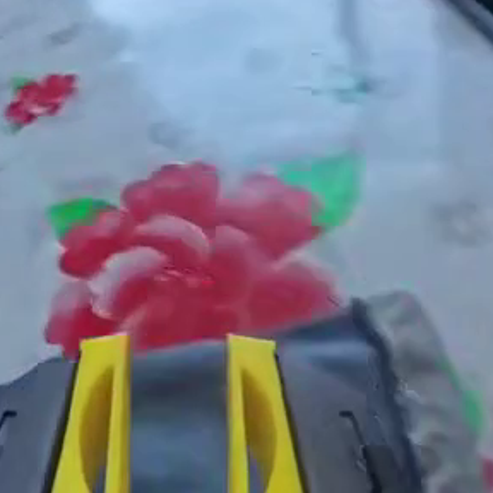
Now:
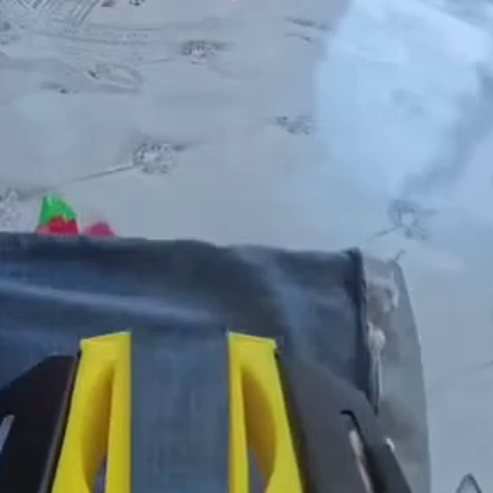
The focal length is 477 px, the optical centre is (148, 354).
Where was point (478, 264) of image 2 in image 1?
out of view
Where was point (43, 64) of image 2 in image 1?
out of view
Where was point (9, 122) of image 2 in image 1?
out of view
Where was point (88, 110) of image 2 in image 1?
[18, 41]
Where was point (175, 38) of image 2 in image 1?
out of view
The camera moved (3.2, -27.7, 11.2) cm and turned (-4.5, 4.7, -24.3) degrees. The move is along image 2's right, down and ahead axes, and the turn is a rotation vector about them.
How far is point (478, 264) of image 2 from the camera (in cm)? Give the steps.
In image 1: out of view, so can't triangulate
Depth by eye ≈ 30.6 cm
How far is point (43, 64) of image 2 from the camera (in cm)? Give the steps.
In image 1: out of view, so can't triangulate
Depth by eye ≈ 40.1 cm
